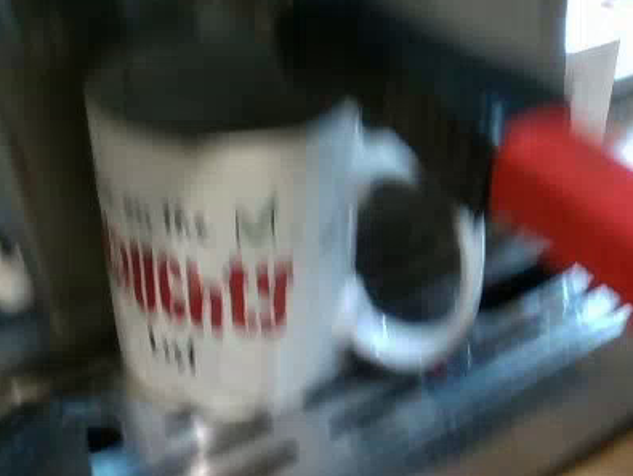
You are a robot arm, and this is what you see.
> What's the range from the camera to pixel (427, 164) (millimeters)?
194
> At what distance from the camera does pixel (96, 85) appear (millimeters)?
287
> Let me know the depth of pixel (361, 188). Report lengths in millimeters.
297
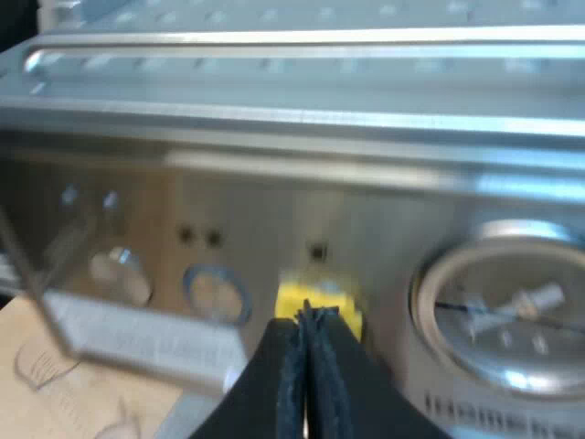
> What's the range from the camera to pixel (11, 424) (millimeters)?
471
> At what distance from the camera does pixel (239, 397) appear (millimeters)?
93
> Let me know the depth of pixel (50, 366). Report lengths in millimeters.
519
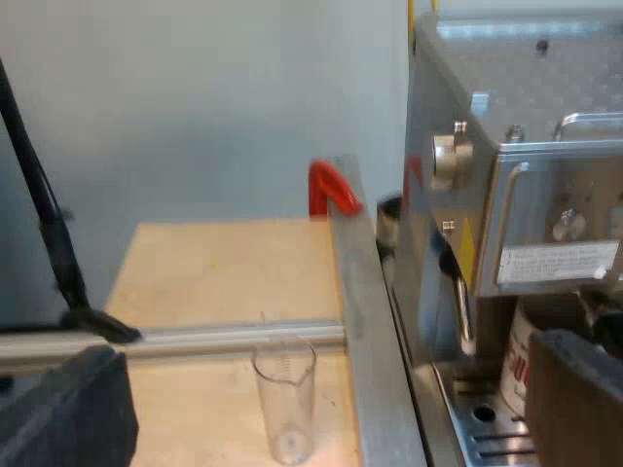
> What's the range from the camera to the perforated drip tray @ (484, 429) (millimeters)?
484
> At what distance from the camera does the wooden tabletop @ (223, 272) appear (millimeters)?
739
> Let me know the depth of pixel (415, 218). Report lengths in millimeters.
521
